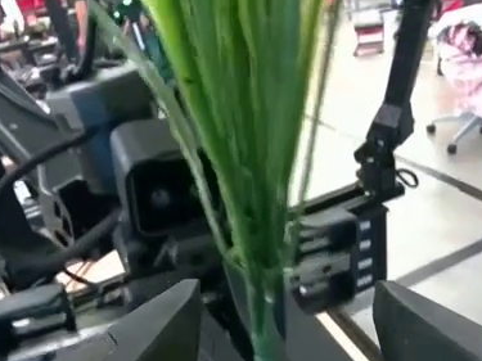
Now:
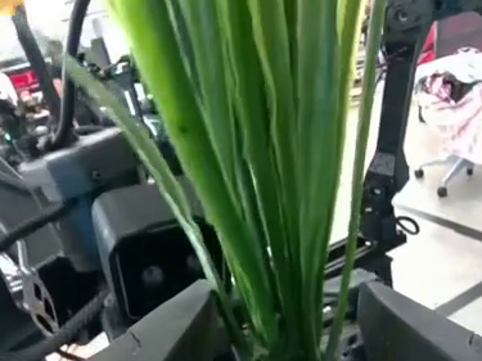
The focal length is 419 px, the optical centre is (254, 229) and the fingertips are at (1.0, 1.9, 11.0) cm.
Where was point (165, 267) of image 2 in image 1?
[171, 191]
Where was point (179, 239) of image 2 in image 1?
[183, 169]
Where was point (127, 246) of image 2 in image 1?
[140, 171]
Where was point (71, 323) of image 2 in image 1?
[84, 238]
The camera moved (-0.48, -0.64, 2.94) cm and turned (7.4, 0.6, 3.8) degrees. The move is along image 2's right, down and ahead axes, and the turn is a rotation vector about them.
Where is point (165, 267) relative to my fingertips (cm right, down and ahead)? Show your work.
In image 1: (171, 191)
Lens distortion: small, but the parallax is too slight for a reliable depth
Depth by eye: about 16.8 cm
Right of the camera = (x - centre x) * depth / focal length = (165 - 254) * 16.8 / 419 = -3.6 cm
Down from the camera = (y - centre y) * depth / focal length = (267 - 229) * 16.8 / 419 = 1.5 cm
From the fingertips = (right, down, depth) - fingertips = (-3.6, 1.5, 16.8) - (1.0, 1.9, 11.0) = (-4.6, -0.4, 5.8) cm
Would the fingertips close on that exact spot? no
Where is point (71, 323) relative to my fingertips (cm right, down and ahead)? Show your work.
In image 1: (84, 238)
Lens distortion: small
Without the rotation = (84, 238) rotated by (-7.4, -0.6, -3.8) degrees = (79, 304)
Disparity in y = 304 - 323 = -19 px
Pixels from centre = 304 - 229 = 75 px
Depth = (focal length * move down - pixels from centre * move ahead) / disparity = (419 * (-0.64) - 75 * 2.94) / (-19) = (-268.16 - 220.5) / (-19) = -488.66 / (-19) = 25.7 cm
Right of the camera = (x - centre x) * depth / focal length = (71 - 254) * 25.7 / 419 = -11.2 cm
Down from the camera = (y - centre y) * depth / focal length = (323 - 229) * 25.7 / 419 = 5.8 cm
From the fingertips = (right, down, depth) - fingertips = (-11.2, 5.8, 25.7) - (1.0, 1.9, 11.0) = (-12.2, 3.9, 14.7) cm
Would the fingertips close on that exact spot? no
